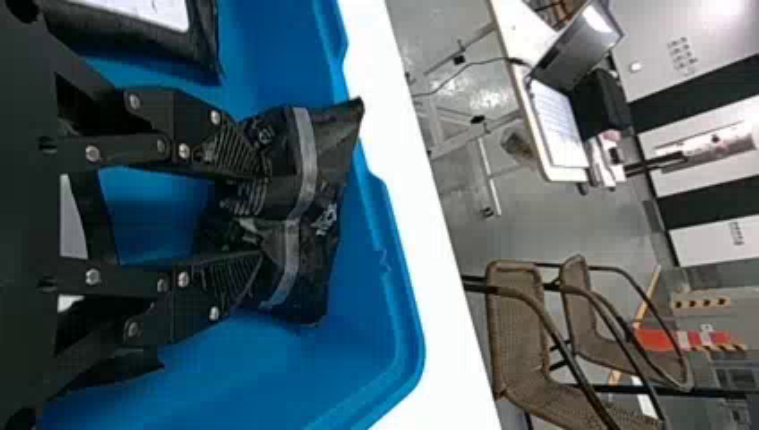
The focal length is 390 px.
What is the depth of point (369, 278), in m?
0.226
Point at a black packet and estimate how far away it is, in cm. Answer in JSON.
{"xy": [272, 214], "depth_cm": 18.1}
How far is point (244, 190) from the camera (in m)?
0.175
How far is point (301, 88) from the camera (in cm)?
24.8
